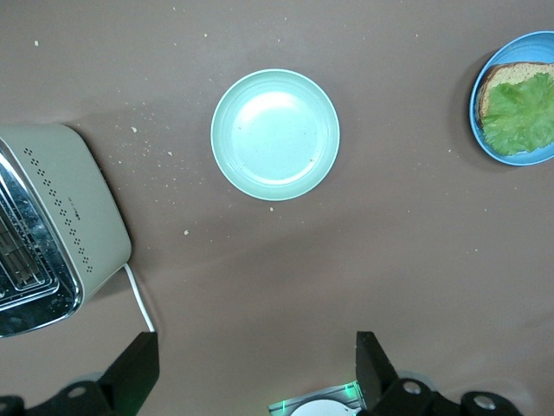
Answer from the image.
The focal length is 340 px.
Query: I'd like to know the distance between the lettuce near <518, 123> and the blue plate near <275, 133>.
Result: Roughly 0.380m in a straight line.
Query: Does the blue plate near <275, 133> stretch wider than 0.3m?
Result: no
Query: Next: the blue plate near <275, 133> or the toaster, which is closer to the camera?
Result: The toaster is in front.
